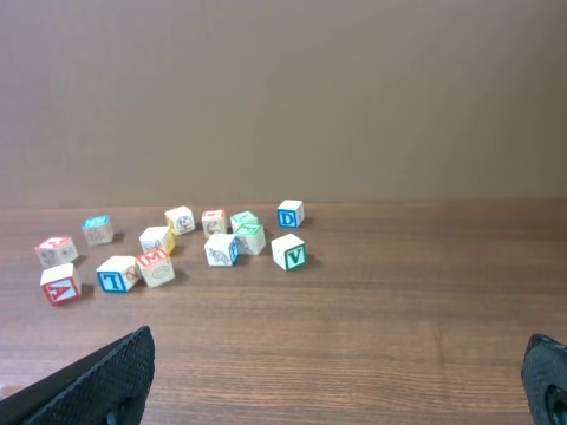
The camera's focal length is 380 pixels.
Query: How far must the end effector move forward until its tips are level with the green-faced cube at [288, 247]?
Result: 0.322 m from the fingertips.
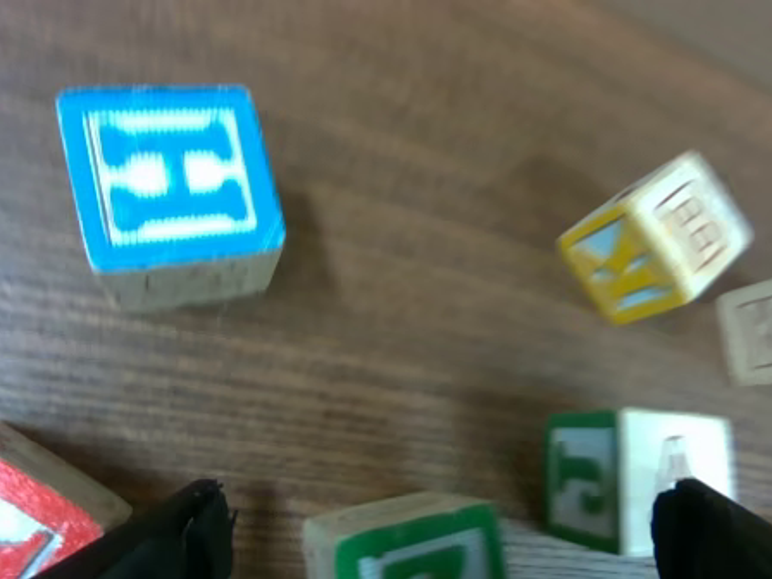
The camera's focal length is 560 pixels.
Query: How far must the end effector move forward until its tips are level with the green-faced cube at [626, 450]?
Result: 0.021 m from the fingertips.
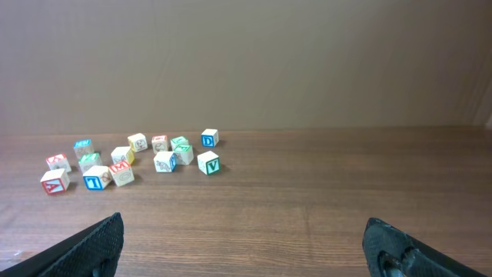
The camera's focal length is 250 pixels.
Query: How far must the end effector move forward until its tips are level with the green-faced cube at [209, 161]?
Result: 0.321 m from the fingertips.
